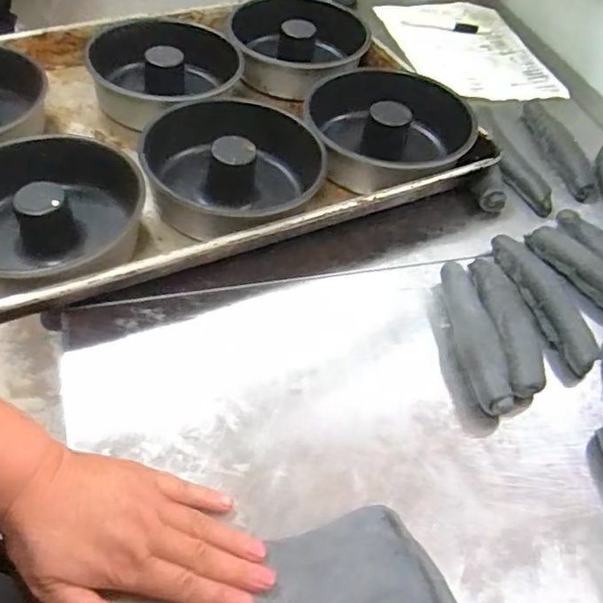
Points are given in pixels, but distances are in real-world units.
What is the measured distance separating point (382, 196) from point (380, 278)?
0.248ft

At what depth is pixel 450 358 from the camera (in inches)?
19.45

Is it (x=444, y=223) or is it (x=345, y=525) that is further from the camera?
(x=444, y=223)

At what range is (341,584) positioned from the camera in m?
0.380

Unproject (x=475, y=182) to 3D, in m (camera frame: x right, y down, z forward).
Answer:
(0.179, -0.125, 0.621)

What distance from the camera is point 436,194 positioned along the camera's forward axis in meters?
0.621

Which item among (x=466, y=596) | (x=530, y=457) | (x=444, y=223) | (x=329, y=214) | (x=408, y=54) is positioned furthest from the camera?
(x=408, y=54)

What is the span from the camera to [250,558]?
14.63 inches

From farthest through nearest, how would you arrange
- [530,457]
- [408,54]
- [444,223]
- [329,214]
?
[408,54]
[444,223]
[329,214]
[530,457]

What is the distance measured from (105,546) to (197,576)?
2.30 inches

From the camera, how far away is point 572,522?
432 mm

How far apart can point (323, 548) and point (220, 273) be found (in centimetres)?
24.0

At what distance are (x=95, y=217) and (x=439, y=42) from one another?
1.902 ft

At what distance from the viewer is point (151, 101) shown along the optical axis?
586mm

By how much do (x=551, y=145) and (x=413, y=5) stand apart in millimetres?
370

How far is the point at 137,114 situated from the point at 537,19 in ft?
2.469

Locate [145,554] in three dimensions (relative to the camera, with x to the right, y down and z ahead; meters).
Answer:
(-0.093, 0.149, 0.343)

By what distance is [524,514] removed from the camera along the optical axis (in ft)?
1.417

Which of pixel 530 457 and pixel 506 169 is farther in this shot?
pixel 506 169

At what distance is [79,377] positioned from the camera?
0.472 m

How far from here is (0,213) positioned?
1.674 ft

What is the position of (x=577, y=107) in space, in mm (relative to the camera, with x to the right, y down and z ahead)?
(352, -253, 776)

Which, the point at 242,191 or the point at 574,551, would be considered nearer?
the point at 574,551
